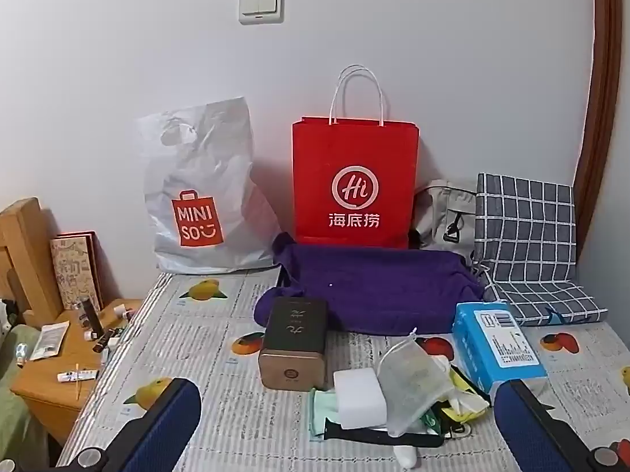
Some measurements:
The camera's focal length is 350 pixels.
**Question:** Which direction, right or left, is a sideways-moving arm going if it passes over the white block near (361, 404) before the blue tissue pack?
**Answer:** right

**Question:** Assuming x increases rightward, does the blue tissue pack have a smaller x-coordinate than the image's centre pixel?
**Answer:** no

